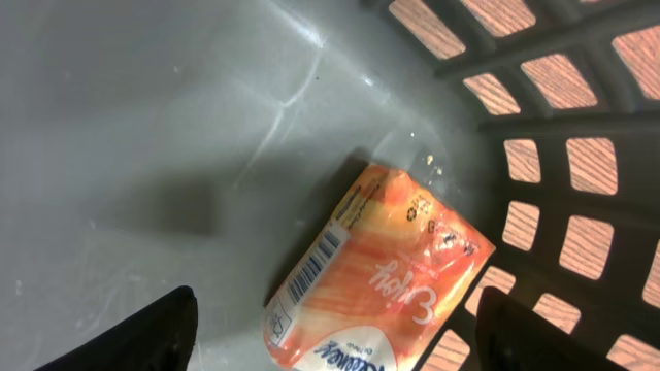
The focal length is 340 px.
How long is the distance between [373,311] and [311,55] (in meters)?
0.101

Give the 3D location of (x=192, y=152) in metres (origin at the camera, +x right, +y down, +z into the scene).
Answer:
(-0.052, -0.013, 0.125)

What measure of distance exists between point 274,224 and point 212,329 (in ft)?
0.168

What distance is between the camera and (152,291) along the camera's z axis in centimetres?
12.7

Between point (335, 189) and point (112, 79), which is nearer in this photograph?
point (112, 79)

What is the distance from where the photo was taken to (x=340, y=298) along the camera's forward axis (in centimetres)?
12.2

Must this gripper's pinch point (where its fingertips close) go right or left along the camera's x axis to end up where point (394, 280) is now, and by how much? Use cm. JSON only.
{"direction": "right", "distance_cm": 2.4}

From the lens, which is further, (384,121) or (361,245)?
(384,121)

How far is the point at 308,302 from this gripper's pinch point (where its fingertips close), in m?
0.031

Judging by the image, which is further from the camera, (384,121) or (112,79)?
(384,121)

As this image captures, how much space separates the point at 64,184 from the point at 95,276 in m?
0.034

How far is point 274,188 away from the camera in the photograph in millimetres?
135

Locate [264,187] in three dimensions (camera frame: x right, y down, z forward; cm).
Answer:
(-2.7, 0.0, 13.4)

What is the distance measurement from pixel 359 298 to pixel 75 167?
110 millimetres

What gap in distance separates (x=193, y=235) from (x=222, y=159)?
0.103ft

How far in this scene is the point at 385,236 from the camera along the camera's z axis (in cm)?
12.0

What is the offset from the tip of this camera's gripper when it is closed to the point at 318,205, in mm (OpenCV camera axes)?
(-5, -26, 46)

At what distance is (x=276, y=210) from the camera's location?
0.137 metres

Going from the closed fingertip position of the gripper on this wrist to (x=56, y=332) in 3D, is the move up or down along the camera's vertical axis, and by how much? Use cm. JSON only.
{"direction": "down", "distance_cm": 1.9}

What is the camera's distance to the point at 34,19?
0.105m

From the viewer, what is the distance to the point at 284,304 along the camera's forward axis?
13.0cm

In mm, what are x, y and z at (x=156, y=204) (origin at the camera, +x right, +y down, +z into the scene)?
(-65, 7, 124)

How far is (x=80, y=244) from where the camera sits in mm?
117

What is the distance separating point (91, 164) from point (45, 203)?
0.019m

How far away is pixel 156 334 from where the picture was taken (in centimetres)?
7.5
